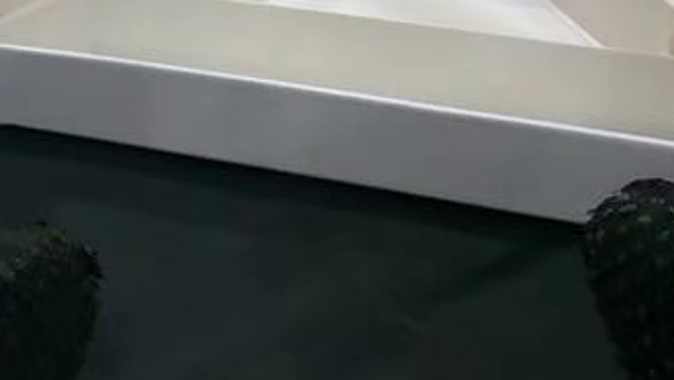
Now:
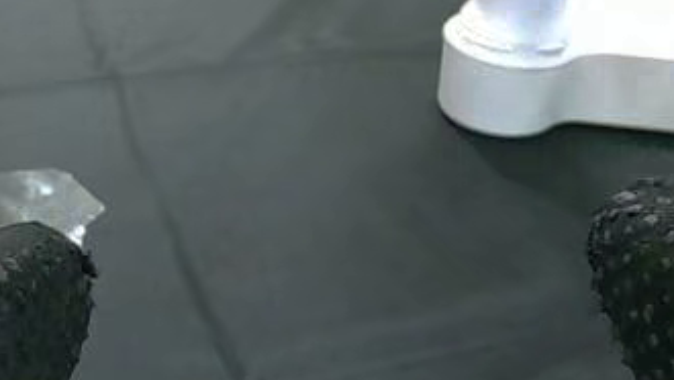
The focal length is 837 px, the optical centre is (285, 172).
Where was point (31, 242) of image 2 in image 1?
on the gripper
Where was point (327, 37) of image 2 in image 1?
hidden
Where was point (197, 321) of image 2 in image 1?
out of view
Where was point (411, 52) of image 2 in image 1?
hidden
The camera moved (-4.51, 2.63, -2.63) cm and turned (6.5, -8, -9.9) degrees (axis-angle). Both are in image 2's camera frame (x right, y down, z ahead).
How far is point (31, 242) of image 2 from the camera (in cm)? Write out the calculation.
In image 1: it moves with the camera, so can't triangulate
Estimated depth ≈ 8.8 cm
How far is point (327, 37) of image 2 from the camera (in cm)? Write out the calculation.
In image 1: hidden, so can't triangulate
Estimated depth ≈ 38.7 cm
